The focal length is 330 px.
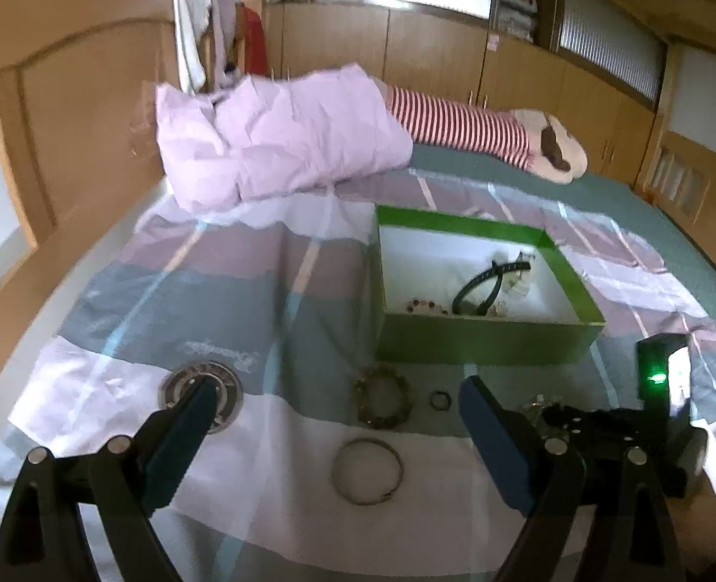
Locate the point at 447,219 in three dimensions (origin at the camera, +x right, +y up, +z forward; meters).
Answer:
(0.127, 0.101, 0.442)

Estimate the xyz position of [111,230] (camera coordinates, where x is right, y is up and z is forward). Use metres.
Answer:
(-0.393, 0.098, 0.405)

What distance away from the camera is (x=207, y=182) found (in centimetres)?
46.9

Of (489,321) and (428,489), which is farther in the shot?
(489,321)

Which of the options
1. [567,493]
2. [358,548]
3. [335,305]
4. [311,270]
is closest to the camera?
[567,493]

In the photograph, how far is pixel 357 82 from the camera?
0.675m

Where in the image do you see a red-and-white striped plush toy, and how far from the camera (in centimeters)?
[474,128], 93.0 centimeters

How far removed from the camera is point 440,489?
0.761 ft

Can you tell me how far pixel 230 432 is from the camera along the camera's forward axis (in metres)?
0.248

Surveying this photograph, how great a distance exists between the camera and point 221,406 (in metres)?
0.264

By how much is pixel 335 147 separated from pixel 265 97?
0.583 feet

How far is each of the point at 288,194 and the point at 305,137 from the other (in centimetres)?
11.5

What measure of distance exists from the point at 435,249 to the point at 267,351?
0.285 metres

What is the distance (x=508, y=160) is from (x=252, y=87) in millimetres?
831

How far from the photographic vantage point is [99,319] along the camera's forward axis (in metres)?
0.307

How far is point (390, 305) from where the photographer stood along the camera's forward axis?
38.8 centimetres

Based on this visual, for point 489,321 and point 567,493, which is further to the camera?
point 489,321

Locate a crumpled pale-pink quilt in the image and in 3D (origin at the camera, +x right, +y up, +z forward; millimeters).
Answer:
[284, 138], at (-133, 282, 546)

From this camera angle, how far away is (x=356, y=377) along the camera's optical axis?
310mm
